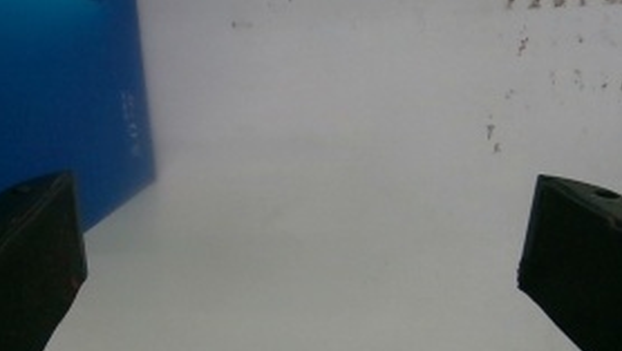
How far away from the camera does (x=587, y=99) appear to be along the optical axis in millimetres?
262

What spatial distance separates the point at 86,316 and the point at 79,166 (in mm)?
153

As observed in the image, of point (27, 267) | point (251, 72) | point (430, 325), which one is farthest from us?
point (430, 325)

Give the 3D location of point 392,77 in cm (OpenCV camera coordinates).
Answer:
(4.1, -5.1, 25.7)

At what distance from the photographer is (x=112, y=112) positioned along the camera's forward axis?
20.5 centimetres

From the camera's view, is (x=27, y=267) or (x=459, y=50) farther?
(x=459, y=50)

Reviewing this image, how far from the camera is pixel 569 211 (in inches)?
3.49

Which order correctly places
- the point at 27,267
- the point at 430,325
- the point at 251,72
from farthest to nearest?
the point at 430,325 → the point at 251,72 → the point at 27,267

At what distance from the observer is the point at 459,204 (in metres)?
0.27

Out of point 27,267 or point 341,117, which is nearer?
point 27,267

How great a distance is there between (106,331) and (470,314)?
215 millimetres

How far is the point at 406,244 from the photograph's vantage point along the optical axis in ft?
0.91

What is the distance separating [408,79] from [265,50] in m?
0.08

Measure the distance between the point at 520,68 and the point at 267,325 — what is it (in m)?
0.20

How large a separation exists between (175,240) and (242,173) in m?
0.06

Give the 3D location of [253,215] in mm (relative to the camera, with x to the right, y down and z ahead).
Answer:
(-33, 23, 273)

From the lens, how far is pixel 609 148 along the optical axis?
26.8cm

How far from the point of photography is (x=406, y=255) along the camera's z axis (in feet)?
0.92

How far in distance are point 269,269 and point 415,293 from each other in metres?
0.08

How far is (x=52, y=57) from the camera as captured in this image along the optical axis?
15.4 centimetres

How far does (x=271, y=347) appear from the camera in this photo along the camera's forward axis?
292 millimetres

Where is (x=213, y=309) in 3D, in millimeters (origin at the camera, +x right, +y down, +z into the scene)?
(-58, 80, 285)

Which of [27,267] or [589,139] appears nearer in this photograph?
[27,267]
